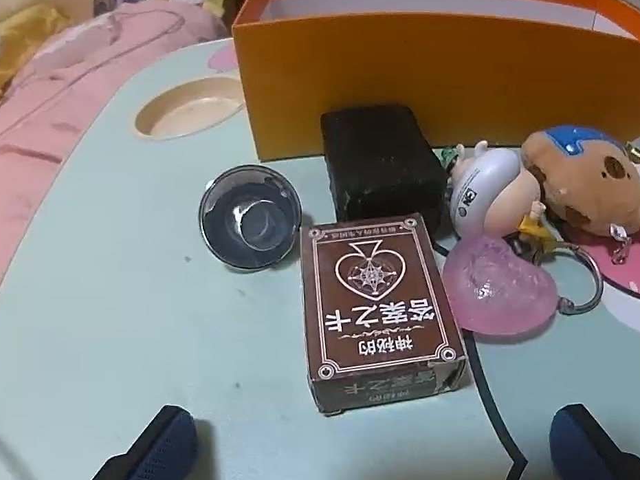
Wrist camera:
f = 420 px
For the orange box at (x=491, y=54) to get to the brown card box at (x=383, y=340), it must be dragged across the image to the left.
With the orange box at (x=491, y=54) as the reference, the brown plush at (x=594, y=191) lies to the right in the picture.
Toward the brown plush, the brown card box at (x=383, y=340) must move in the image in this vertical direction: up.
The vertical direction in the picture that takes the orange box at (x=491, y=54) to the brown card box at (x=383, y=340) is down.
